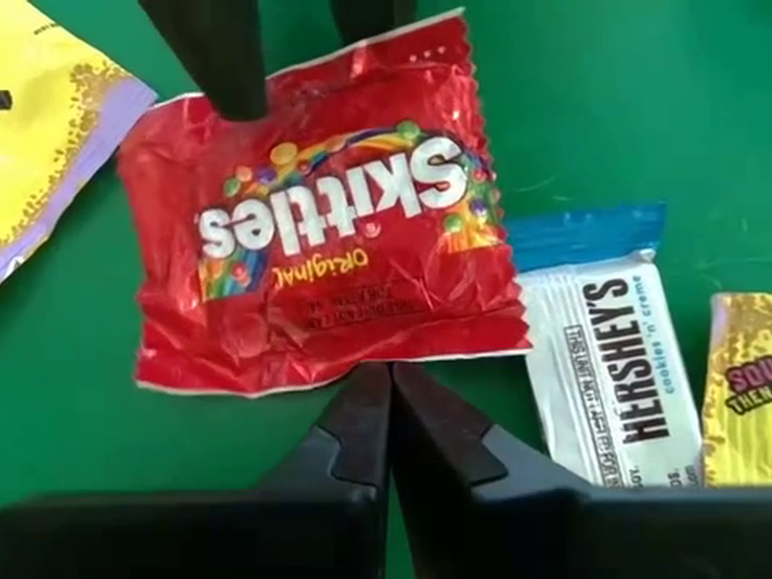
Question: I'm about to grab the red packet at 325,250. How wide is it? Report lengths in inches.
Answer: 2.9 in

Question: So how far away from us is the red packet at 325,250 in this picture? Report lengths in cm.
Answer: Maybe 10.1 cm.

